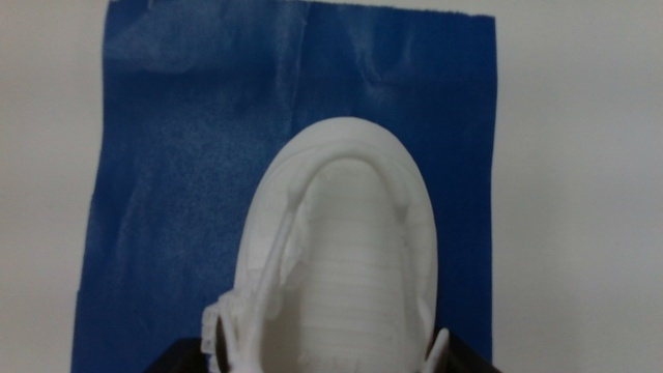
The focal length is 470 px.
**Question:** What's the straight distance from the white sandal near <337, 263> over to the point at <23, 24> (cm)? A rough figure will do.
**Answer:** Approximately 13 centimetres.

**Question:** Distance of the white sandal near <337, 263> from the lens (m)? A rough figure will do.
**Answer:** I'd estimate 0.12 metres.

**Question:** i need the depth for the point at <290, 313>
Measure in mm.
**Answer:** It's roughly 116 millimetres from the lens.

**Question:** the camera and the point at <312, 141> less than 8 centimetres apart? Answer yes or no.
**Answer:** no

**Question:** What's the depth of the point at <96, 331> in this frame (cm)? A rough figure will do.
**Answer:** That's 15 centimetres.

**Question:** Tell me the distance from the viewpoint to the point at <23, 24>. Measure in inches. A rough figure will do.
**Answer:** I'd say 6 inches.

